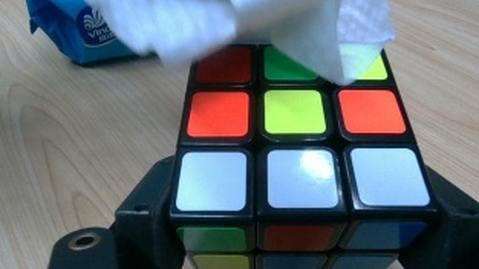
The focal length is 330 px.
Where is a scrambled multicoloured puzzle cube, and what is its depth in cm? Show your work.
Location: (302, 199)
Edge pixels: (175, 167), (423, 167)
Size in the image = 423 - 175 = 248 px
Real size: about 5.1 cm
Distance = focal length * real size / size in the image = 330 * 5.1 / 248 = 6.8 cm
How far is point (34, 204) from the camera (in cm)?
17.0
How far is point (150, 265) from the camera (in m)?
0.068
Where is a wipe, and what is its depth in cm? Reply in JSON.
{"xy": [176, 19], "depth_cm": 6.4}
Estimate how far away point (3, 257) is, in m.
0.151
